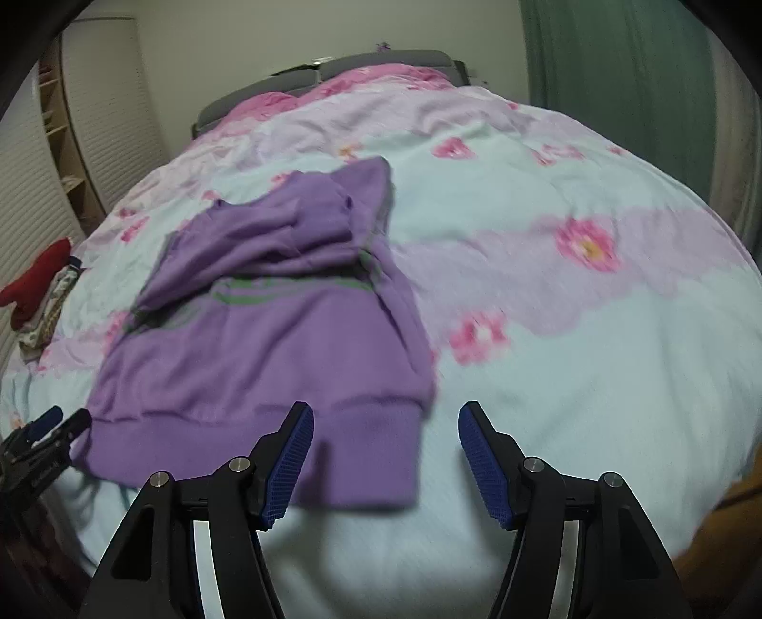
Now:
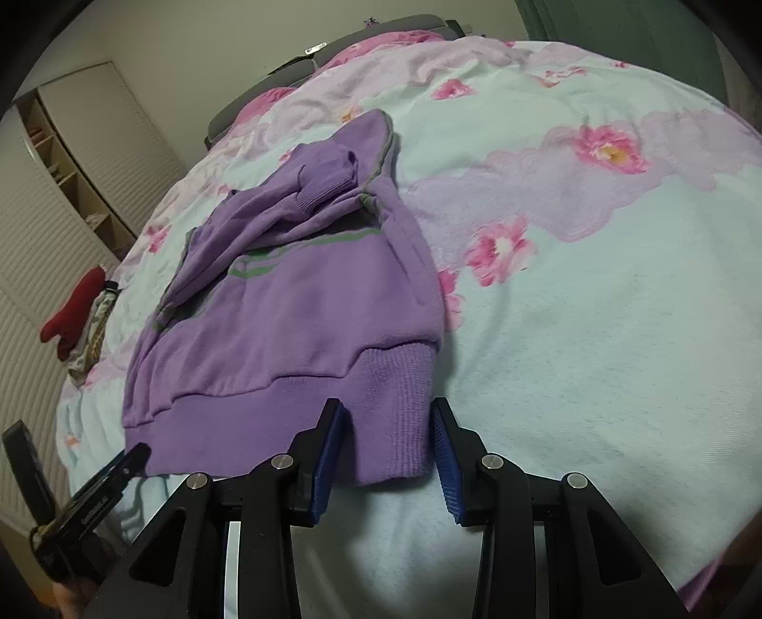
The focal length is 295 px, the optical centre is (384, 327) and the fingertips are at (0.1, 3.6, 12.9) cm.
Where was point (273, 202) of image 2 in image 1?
[266, 230]
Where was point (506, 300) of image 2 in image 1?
[481, 382]
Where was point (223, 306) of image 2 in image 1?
[207, 331]
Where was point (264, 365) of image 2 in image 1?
[246, 400]
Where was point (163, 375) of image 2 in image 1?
[133, 384]
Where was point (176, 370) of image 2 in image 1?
[149, 383]
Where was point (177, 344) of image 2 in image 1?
[151, 355]
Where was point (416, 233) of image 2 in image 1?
[414, 305]
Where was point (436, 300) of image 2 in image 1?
[428, 372]
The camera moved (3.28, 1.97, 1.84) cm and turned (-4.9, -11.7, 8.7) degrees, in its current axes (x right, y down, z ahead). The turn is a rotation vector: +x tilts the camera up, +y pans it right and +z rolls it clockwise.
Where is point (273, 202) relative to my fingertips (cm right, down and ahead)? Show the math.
In image 1: (266, 230)
Lens distortion: significant, but it mostly cancels in the depth
With the camera's turn undone = (266, 230) rotated by (4.9, 11.7, -8.7) degrees = (315, 222)
Shift in x = 315 − 273 = 42 px
Pixels from centre = 315 − 384 = -69 px
Depth = (focal length × move right − pixels from centre × move ahead) / shift = (295 × 3.28 − (-69) × 1.84) / 42 = (967.6 − (-126.96)) / 42 = 1094.56 / 42 = 26.1 cm
Right of the camera ≈ -11.2 cm
Down from the camera ≈ -12.7 cm
From the fingertips = (right, down, depth) − fingertips = (-11.2, -12.7, 26.1) − (0.1, 3.6, 12.9) = (-11.3, -16.3, 13.2) cm
Between the fingers? no
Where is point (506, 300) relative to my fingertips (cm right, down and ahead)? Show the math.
In image 1: (481, 382)
Lens distortion: small
With the camera's turn undone = (481, 382) rotated by (4.9, 11.7, -8.7) degrees = (558, 339)
Shift in x = 558 − 506 = 52 px
Pixels from centre = 558 − 384 = 174 px
Depth = (focal length × move right − pixels from centre × move ahead) / shift = (295 × 3.28 − 174 × 1.84) / 52 = (967.6 − 320.16) / 52 = 647.44 / 52 = 12.5 cm
Right of the camera ≈ 5.6 cm
Down from the camera ≈ -1.2 cm
From the fingertips = (right, down, depth) − fingertips = (5.6, -1.2, 12.5) − (0.1, 3.6, 12.9) = (5.5, -4.8, -0.4) cm
Between the fingers? no
